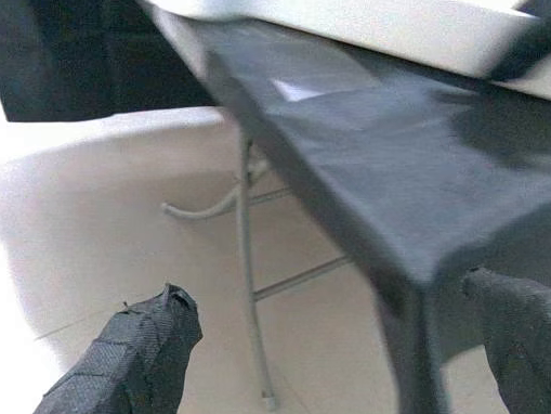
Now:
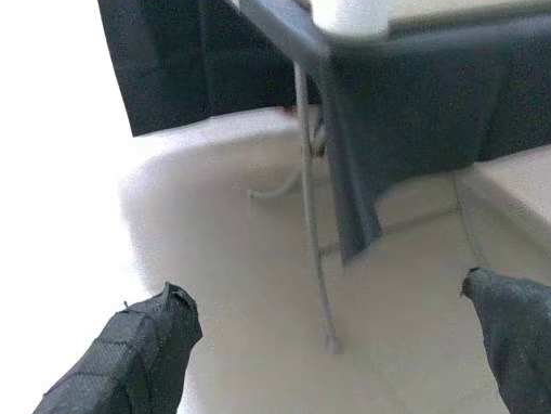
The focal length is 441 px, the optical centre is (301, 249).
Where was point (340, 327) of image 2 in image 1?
[275, 377]
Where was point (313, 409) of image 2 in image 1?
out of view
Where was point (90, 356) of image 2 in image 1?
on the gripper
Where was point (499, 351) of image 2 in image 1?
on the gripper
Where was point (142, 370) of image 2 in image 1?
on the gripper
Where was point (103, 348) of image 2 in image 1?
on the gripper
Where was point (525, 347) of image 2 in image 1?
on the gripper
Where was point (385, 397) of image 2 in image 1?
out of view
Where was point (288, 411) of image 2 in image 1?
out of view
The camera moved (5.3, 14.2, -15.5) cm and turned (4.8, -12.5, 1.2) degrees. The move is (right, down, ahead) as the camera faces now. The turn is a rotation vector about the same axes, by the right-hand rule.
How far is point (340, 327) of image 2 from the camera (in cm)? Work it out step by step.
Same point in image 1: (275, 377)
Lens distortion: small
With the camera's turn undone = (275, 377) rotated by (-4.8, 12.5, -1.2) degrees = (376, 420)
Shift in y = 420 - 327 = 93 px
Pixels from centre = 420 - 249 = 171 px
Depth = (focal length * move down - pixels from centre * move ahead) / shift = (441 * 14.2 - 171 * (-15.5)) / 93 = (6262.2 - (-2650.5)) / 93 = 8912.7 / 93 = 95.8 cm
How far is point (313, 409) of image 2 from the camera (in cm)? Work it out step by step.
Same point in image 1: out of view, so can't triangulate
Depth by eye ≈ 84.4 cm
